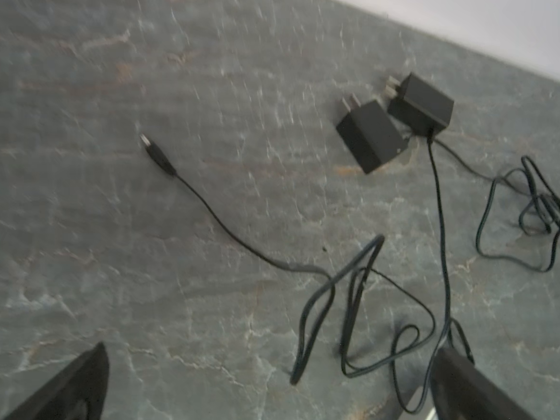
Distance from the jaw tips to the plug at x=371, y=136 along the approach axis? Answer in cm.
19.0 cm.
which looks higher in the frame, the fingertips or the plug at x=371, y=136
The plug at x=371, y=136.
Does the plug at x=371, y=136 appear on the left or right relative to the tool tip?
Right.
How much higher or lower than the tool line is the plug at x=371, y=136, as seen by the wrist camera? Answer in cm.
0.3 cm up.
